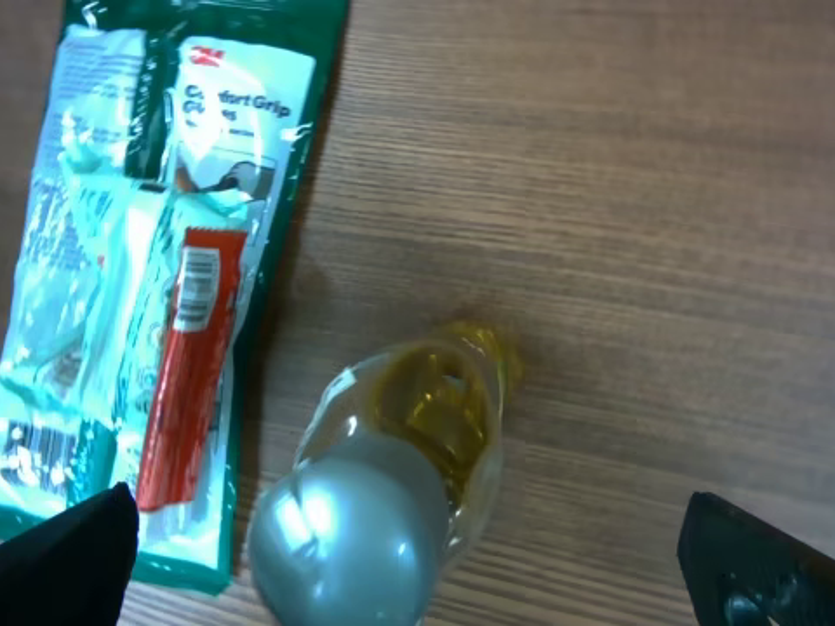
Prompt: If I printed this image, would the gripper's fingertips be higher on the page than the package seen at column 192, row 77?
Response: No.

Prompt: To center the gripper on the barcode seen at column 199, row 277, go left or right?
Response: Left.

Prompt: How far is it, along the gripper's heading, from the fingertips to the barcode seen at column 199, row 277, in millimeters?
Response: 127 mm.

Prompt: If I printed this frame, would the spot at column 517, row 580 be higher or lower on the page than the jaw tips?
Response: Lower.

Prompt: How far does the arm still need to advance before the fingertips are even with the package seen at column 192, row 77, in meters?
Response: 0.196 m.

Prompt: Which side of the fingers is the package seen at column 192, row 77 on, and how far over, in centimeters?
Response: 9.7 cm to the left.

